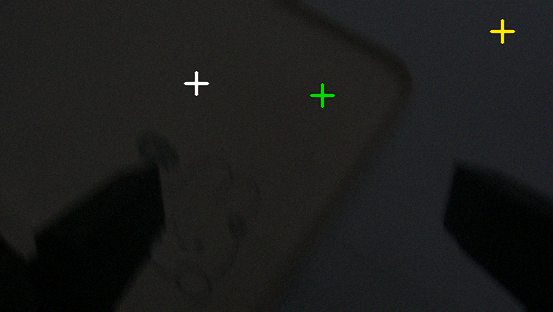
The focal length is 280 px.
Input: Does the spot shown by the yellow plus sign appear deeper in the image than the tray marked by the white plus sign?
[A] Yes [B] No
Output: A
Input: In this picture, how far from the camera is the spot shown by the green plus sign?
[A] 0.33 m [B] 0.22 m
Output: B
